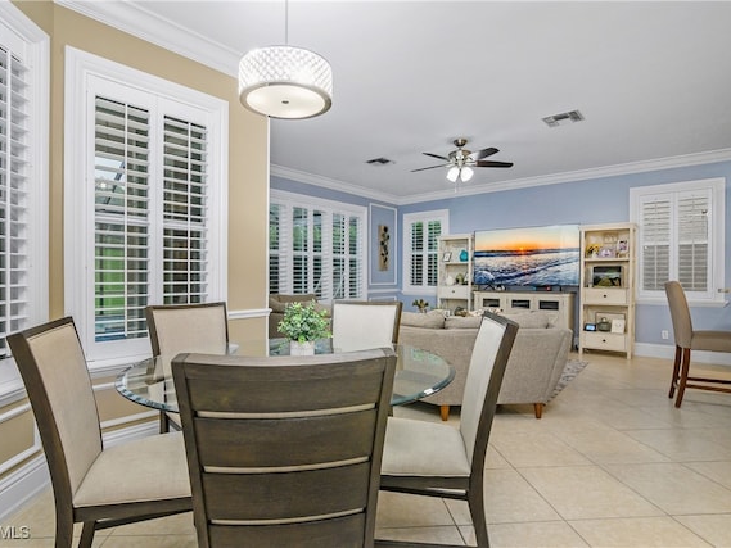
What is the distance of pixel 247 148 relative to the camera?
10.3 ft

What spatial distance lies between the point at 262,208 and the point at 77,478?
2295 mm

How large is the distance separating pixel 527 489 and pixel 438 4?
2.75 m

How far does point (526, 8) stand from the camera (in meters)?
2.48

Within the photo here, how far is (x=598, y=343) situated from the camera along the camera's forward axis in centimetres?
593

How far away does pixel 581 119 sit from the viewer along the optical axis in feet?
13.8

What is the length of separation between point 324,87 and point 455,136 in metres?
3.02

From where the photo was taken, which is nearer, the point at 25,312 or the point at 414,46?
the point at 25,312

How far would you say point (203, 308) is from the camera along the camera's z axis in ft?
8.08

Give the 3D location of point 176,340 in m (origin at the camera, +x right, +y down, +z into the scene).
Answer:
(-1.05, 0.37, 2.28)

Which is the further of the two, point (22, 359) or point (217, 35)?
point (217, 35)

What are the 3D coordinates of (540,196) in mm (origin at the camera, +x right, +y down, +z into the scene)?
(2762, -1222, 6728)

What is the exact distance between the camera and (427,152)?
208 inches

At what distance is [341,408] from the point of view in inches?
35.1

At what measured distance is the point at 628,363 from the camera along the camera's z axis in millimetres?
5394

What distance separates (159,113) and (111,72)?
0.33m

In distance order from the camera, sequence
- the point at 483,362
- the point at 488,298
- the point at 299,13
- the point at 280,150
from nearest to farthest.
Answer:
the point at 483,362
the point at 299,13
the point at 280,150
the point at 488,298

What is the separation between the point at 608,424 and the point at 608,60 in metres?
2.69

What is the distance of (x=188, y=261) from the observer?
110 inches

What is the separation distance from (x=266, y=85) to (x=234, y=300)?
5.62 feet

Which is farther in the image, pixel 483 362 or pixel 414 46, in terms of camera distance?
pixel 414 46

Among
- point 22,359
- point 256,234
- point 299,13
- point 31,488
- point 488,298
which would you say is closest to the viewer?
point 22,359

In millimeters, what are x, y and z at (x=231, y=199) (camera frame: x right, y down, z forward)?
(-984, -547, 3041)
